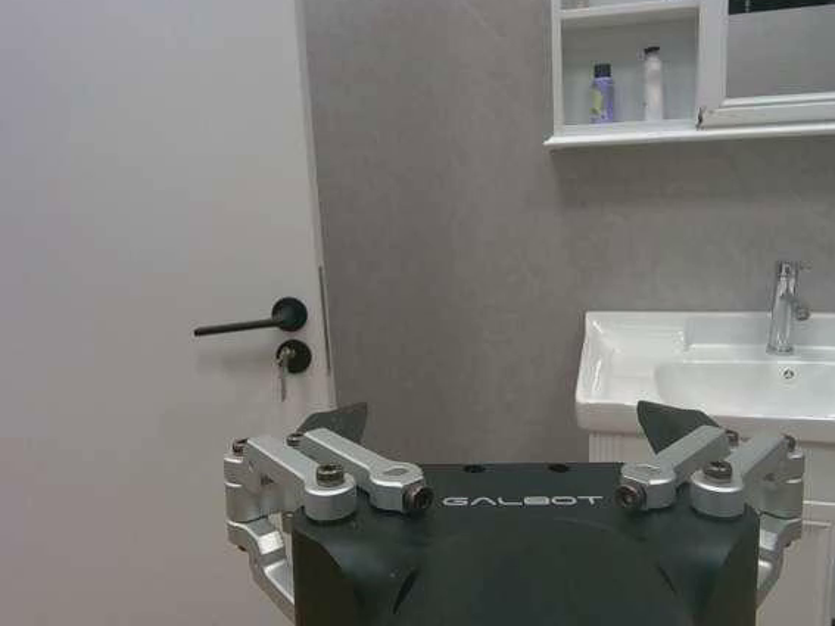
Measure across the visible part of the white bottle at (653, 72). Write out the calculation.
True size ≈ 14.4 cm
Edges: (653, 46), (653, 120)
Size in pixels = 120 - 46 = 74 px
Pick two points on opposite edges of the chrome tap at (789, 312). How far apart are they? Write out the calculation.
True size ≈ 18.9 cm
Edges: (786, 353), (795, 262)
Size in pixels = √((795 - 786)² + (353 - 262)²) = 91 px
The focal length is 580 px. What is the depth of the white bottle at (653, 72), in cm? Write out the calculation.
Distance = focal length · true size / size in pixels = 580 · 14.4 / 74 = 112.9 cm
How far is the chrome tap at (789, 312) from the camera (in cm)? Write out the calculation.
Distance = focal length · true size / size in pixels = 580 · 18.9 / 91 = 120.5 cm
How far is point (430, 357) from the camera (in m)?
1.445
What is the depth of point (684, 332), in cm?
125.7
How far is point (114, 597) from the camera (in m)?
0.996
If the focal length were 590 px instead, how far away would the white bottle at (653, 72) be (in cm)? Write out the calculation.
Distance = focal length · true size / size in pixels = 590 · 14.4 / 74 = 114.8 cm
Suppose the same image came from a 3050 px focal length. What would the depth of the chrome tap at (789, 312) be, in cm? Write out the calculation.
Distance = focal length · true size / size in pixels = 3050 · 18.9 / 91 = 633.5 cm
